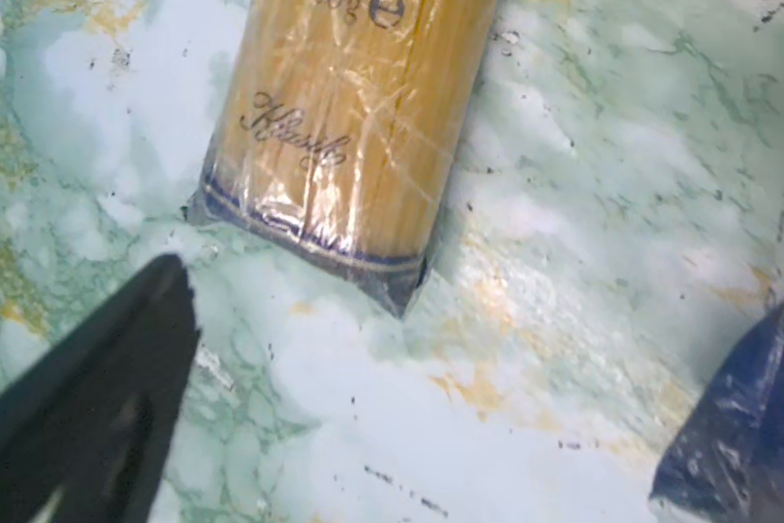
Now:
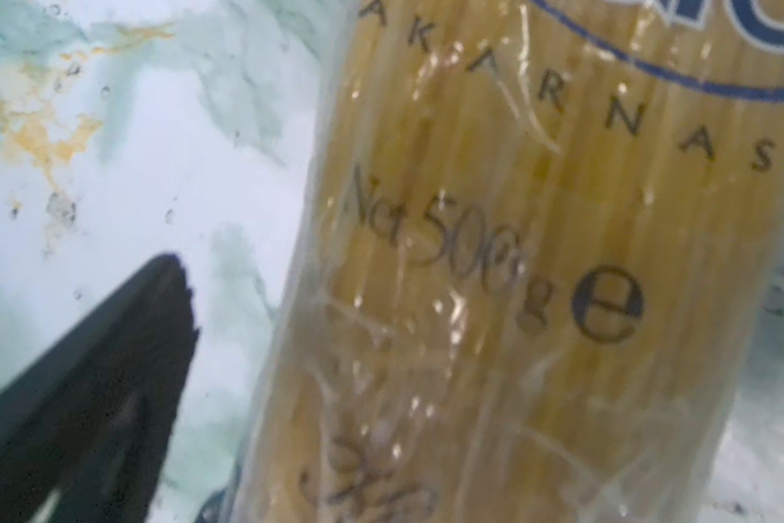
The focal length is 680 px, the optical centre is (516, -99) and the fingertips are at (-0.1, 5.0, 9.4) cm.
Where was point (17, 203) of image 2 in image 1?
[93, 59]
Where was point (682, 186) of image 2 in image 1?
out of view
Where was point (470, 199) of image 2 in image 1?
out of view
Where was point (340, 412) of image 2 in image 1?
[260, 78]
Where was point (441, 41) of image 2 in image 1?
out of view
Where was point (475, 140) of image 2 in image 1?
out of view
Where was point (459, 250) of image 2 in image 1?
out of view
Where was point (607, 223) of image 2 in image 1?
out of view
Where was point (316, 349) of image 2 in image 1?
[250, 54]
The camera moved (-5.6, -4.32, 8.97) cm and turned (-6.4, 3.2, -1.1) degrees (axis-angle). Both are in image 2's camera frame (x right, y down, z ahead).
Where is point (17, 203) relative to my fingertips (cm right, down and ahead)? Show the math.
In image 1: (93, 59)
Lens distortion: small
With the camera's turn undone = (93, 59) rotated by (6.4, -3.2, 1.1) degrees = (45, -24)
Parallax in y = -24 − 203 = -227 px
Pixels from centre = -24 − (-99) = 75 px
Depth = (focal length × move down − pixels from centre × move ahead) / parallax = (680 × (-4.32) − 75 × 8.97) / (-227) = (-2937.6 − 672.75) / (-227) = -3610.35 / (-227) = 15.9 cm
Right of the camera ≈ -11.8 cm
Down from the camera ≈ 6.7 cm
From the fingertips = (right, down, depth) − fingertips = (-11.8, 6.7, 15.9) − (-0.1, 5.0, 9.4) = (-11.7, 1.7, 6.5) cm
Would closing now pinch that exact spot? no
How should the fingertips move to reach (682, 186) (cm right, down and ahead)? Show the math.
In image 1: out of view, so can't triangulate
Estimated depth ≈ 8.8 cm
Right of the camera ≈ 2.1 cm
Down from the camera ≈ 3.5 cm
From the fingertips = (right, down, depth) − fingertips = (2.1, 3.5, 8.8) − (-0.1, 5.0, 9.4) = (2.2, -1.5, -0.6) cm
Would closing now pinch that exact spot? maybe
